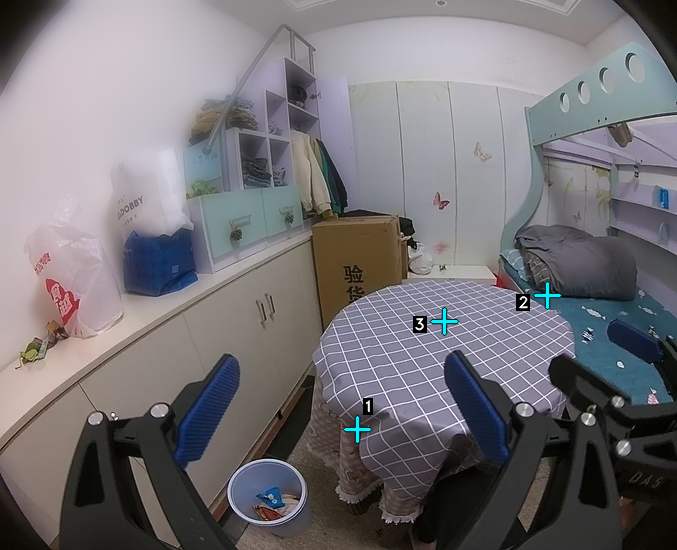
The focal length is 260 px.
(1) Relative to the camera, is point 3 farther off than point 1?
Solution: Yes.
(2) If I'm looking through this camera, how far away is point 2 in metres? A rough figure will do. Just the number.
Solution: 1.1
